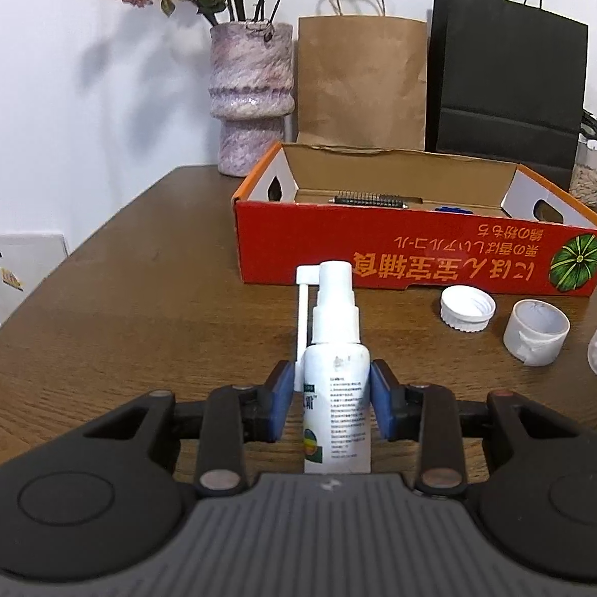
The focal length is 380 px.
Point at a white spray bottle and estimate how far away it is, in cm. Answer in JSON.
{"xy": [334, 343], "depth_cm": 14.2}
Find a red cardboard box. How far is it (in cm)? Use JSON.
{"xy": [415, 256], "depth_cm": 28.0}
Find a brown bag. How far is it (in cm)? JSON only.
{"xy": [360, 85], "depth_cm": 52.6}
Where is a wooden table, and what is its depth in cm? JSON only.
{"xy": [131, 303], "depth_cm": 26.5}
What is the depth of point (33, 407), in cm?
16.5
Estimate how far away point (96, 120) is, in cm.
60.1
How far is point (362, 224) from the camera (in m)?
0.266
